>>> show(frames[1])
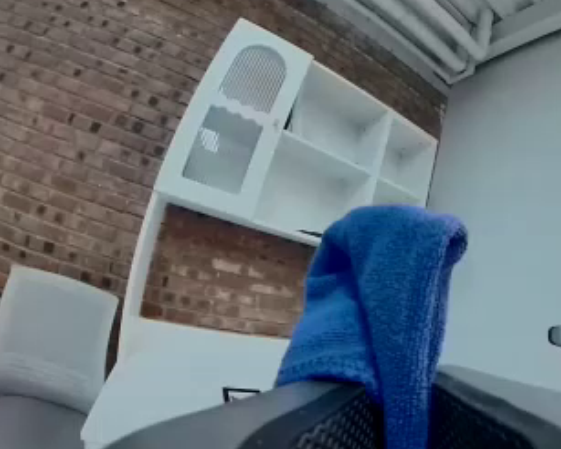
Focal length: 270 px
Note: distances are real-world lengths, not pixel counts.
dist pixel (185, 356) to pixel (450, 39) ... 210.3 cm
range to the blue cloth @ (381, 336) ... 7.8 cm
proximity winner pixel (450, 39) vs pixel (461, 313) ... pixel (461, 313)
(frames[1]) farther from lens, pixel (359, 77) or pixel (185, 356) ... pixel (359, 77)
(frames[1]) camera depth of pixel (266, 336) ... 122.3 cm
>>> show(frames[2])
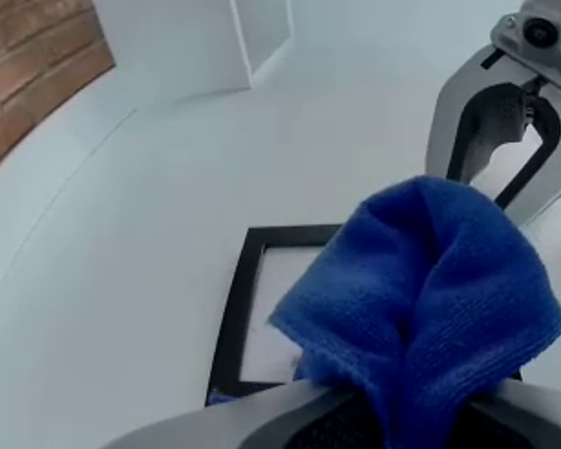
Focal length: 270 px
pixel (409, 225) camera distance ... 9.9 cm
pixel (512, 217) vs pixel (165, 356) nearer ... pixel (512, 217)
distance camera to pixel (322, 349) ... 8.7 cm
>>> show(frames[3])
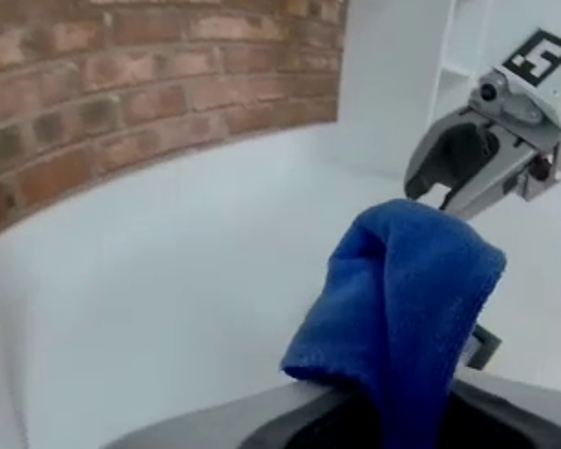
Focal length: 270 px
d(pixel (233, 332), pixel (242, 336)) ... 1.0 cm
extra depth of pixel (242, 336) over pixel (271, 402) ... 18.4 cm
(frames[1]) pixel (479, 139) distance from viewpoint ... 125.2 cm
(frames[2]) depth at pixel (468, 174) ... 13.3 cm
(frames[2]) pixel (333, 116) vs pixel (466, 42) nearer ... pixel (333, 116)
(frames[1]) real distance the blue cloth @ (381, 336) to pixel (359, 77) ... 163.7 cm
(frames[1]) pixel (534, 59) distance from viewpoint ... 98.4 cm
